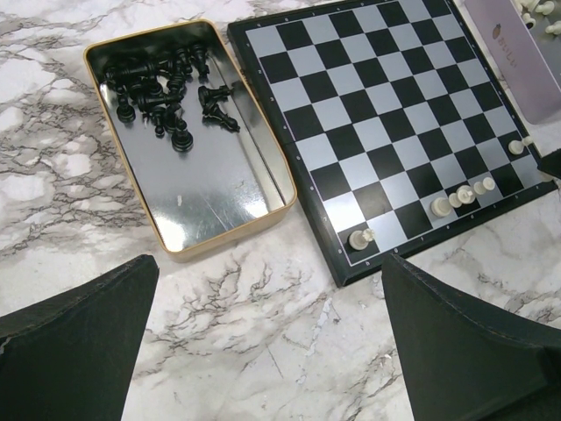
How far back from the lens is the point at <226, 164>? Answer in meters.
0.357 meters
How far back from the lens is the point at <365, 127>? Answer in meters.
0.382 meters
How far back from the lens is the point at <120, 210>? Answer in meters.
0.331 meters
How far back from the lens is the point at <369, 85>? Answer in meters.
0.397 meters
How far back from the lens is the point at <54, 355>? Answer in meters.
0.083 meters
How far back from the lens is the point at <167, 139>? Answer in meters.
0.354 meters
